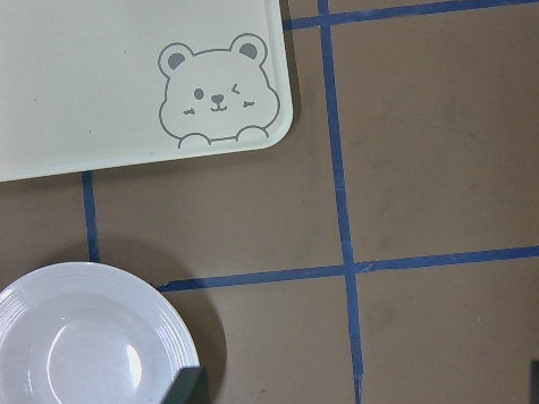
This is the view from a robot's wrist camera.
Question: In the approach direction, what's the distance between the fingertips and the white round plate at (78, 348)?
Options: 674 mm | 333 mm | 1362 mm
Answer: 333 mm

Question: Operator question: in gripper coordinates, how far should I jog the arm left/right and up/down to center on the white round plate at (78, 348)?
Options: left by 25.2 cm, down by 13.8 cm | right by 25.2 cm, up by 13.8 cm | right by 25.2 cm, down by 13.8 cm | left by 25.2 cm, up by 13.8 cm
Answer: left by 25.2 cm, down by 13.8 cm

